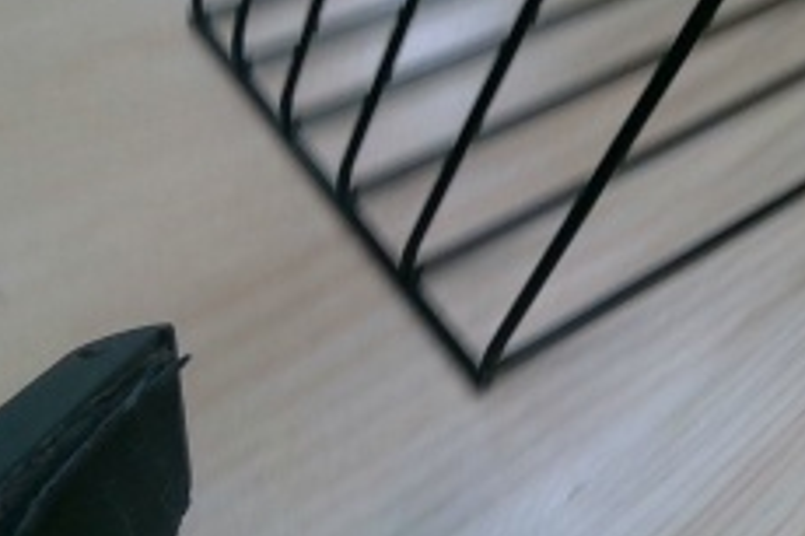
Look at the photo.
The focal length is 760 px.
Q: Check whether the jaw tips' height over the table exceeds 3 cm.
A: yes
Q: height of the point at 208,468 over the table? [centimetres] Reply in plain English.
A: The point at 208,468 is 0.0 cm above the table.
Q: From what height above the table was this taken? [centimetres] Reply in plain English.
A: The lens's height over the table is 15.6 cm.
